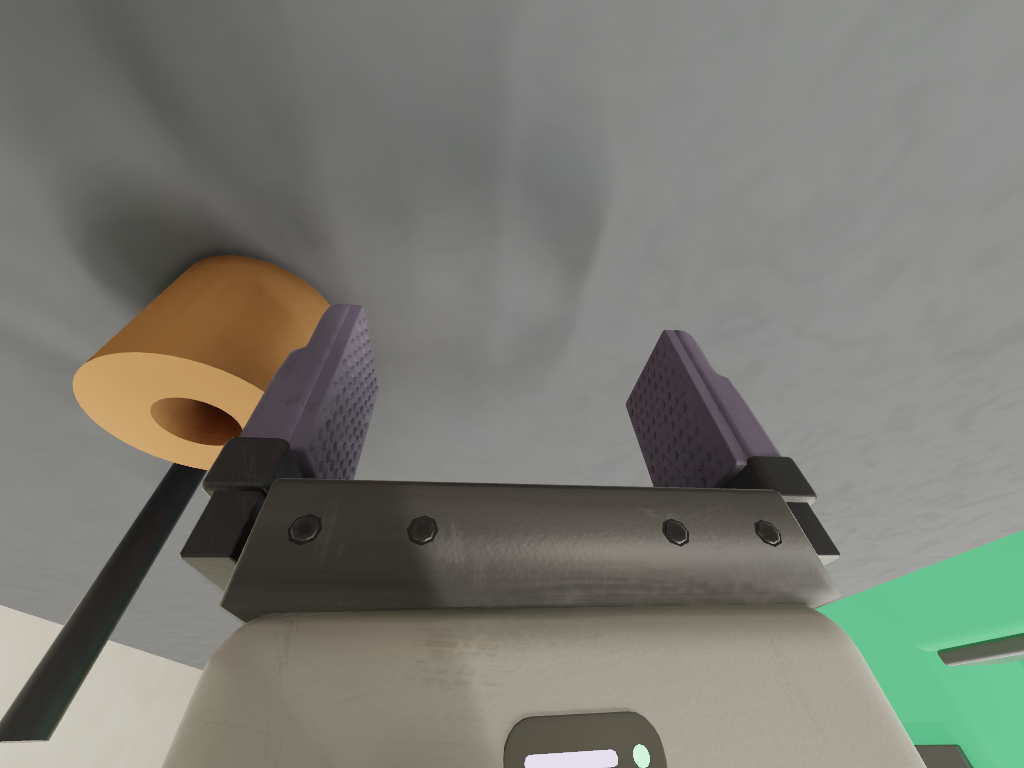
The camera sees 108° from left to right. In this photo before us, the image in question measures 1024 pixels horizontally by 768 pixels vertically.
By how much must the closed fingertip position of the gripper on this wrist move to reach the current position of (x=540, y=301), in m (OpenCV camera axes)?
(0.013, -0.031, 0.044)

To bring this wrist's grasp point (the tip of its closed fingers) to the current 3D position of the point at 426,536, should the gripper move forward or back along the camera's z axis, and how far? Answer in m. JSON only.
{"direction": "back", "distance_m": 0.072}

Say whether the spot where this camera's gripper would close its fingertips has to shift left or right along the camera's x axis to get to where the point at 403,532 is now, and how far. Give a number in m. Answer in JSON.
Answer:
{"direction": "left", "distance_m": 0.018}

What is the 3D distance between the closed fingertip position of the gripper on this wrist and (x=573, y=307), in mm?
63

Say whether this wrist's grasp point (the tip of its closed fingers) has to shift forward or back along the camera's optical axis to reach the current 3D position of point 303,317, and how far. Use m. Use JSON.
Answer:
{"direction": "forward", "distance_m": 0.022}

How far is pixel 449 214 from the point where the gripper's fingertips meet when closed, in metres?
0.064

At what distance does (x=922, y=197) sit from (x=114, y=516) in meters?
0.543

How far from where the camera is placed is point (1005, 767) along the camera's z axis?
1750mm

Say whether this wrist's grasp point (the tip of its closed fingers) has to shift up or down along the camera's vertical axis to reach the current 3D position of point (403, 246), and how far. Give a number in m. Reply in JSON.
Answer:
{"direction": "up", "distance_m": 0.048}

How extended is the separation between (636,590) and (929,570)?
296.5 centimetres

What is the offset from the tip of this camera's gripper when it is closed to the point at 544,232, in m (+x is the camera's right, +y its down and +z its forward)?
(0.013, -0.054, 0.021)

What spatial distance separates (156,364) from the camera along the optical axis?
0.115 meters

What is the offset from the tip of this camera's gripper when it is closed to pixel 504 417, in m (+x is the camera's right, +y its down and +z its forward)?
(-0.005, 0.029, 0.105)

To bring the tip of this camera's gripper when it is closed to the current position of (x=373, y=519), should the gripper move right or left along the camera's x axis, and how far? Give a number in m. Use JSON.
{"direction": "left", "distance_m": 0.023}

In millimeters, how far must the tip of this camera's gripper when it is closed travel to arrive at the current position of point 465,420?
114

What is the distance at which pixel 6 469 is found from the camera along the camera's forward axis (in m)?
0.251

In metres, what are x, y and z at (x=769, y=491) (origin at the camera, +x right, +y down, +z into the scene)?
(0.051, 0.021, 0.074)

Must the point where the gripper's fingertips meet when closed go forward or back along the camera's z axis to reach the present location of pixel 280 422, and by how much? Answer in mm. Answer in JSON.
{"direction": "back", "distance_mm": 53}

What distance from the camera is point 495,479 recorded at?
291mm

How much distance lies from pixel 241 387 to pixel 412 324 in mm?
77
